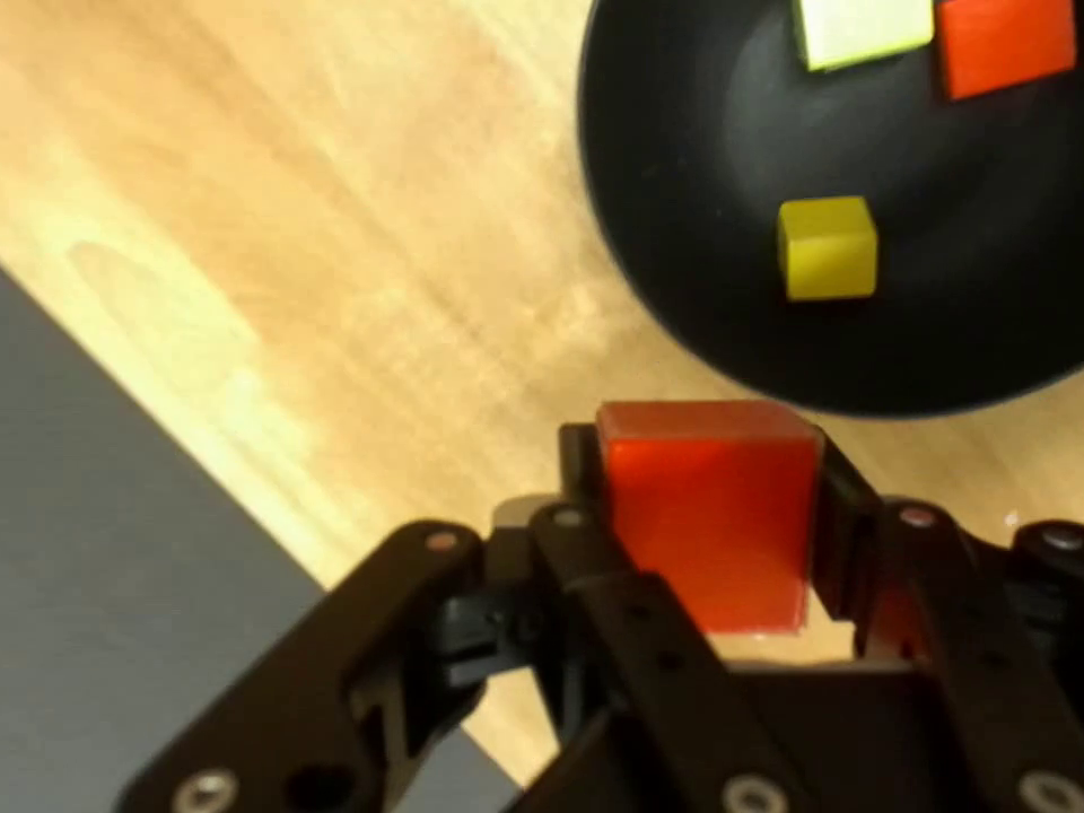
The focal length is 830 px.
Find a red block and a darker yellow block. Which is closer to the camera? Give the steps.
Red block: pixel (1005, 44), depth ≈ 24.1 cm
Darker yellow block: pixel (829, 251), depth ≈ 26.6 cm
Compare the depths: 24.1 < 26.6
Closer to the camera: red block
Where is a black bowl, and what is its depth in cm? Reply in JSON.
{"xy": [688, 226], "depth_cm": 27.4}
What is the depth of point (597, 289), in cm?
31.0
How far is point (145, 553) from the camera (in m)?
0.450
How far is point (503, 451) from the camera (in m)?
0.341
